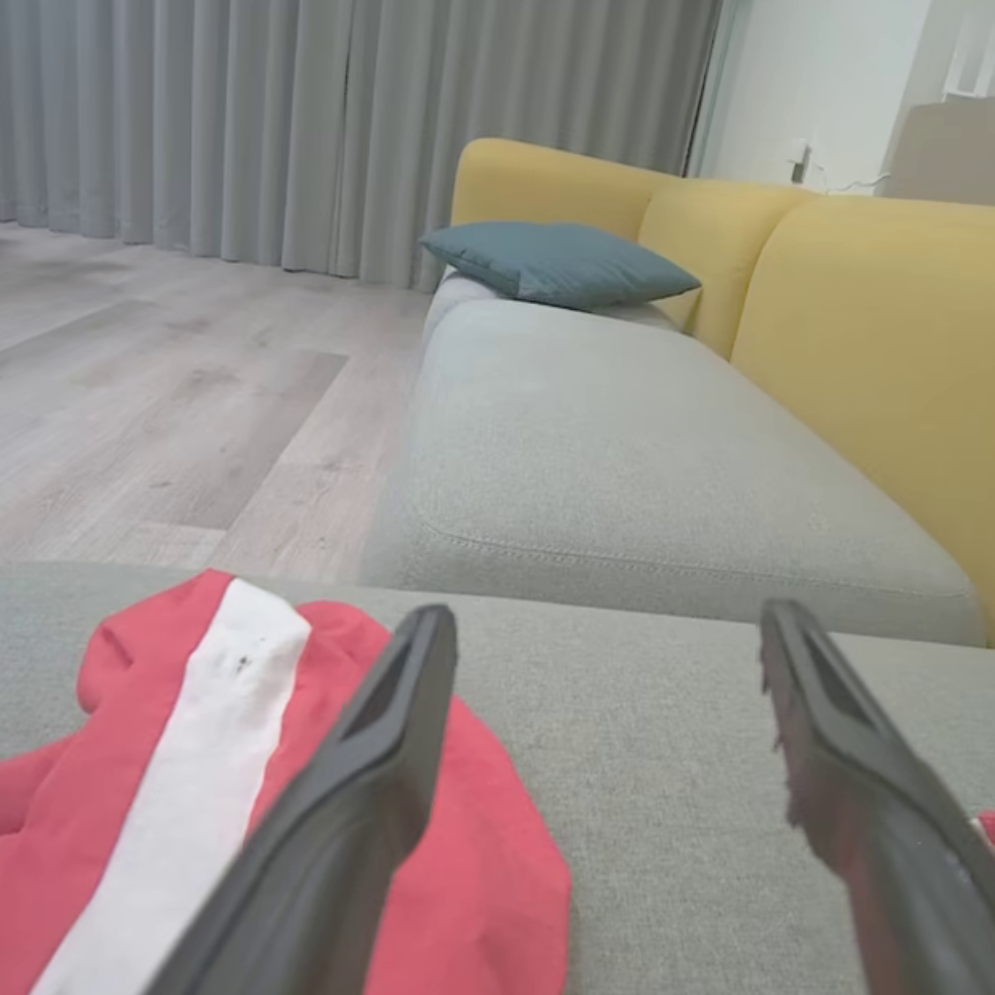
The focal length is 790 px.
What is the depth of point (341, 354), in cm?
232.4
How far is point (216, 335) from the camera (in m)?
2.248
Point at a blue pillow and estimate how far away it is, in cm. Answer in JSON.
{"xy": [563, 264], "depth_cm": 164.3}
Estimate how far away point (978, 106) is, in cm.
144.2
